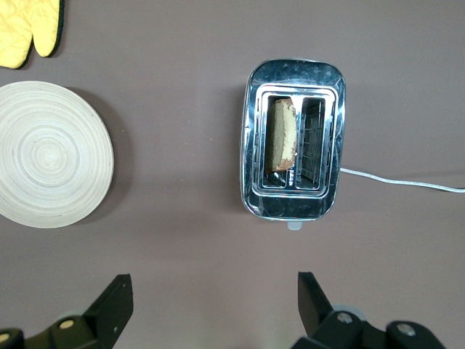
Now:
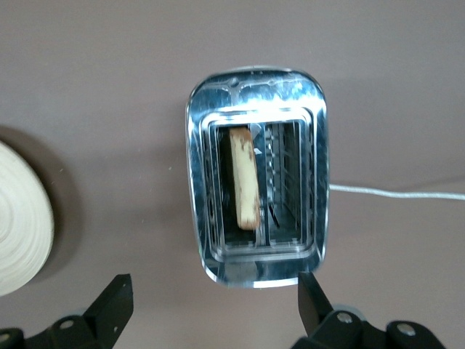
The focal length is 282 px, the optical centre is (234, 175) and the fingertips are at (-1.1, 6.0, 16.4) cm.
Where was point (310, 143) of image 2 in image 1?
[332, 115]
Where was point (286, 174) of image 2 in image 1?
[306, 146]
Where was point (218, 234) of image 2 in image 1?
[258, 175]
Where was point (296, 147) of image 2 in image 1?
[320, 119]
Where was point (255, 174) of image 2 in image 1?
[296, 127]
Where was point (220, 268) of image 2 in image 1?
[256, 201]
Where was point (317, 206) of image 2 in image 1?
[332, 162]
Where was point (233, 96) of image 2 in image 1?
[283, 75]
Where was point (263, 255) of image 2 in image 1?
[290, 194]
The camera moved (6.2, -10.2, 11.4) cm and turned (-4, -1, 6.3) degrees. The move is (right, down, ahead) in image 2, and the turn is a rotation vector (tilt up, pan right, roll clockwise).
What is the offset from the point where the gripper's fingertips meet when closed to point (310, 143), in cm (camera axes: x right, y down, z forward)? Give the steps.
Match in image 1: (332, 115)
Lens distortion: small
Corrected for the turn = (332, 115) rotated by (4, 1, -6.3) degrees = (331, 83)
Shift in y = 83 - 143 = -60 px
Pixels from centre = 83 - 175 = -92 px
Depth = (focal length * move down - pixels from centre * move ahead) / shift = (282 * (-10.2) - (-92) * 11.4) / (-60) = (-2876.4 - (-1048.8)) / (-60) = -1827.6 / (-60) = 30.5 cm
Right of the camera = (x - centre x) * depth / focal length = (310 - 234) * 30.5 / 282 = 8.2 cm
Down from the camera = (y - centre y) * depth / focal length = (143 - 175) * 30.5 / 282 = -3.5 cm
Offset = (right, down, depth) - fingertips = (8.2, -3.5, 30.5) - (-1.1, 6.0, 16.4) = (9.3, -9.5, 14.1) cm
Would the fingertips close on that exact spot? no
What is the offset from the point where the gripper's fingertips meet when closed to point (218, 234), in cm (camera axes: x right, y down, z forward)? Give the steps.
Match in image 1: (258, 175)
Lens distortion: small
Corrected for the turn = (258, 175) rotated by (4, 1, -6.3) degrees = (262, 152)
Shift in y = 152 - 234 = -82 px
Pixels from centre = 152 - 175 = -23 px
Depth = (focal length * move down - pixels from centre * move ahead) / shift = (282 * (-10.2) - (-23) * 11.4) / (-82) = (-2876.4 - (-262.2)) / (-82) = -2614.2 / (-82) = 31.9 cm
Right of the camera = (x - centre x) * depth / focal length = (218 - 234) * 31.9 / 282 = -1.8 cm
Down from the camera = (y - centre y) * depth / focal length = (234 - 175) * 31.9 / 282 = 6.7 cm
Offset = (right, down, depth) - fingertips = (-1.8, 6.7, 31.9) - (-1.1, 6.0, 16.4) = (-0.7, 0.7, 15.5) cm
Would the fingertips close on that exact spot? no
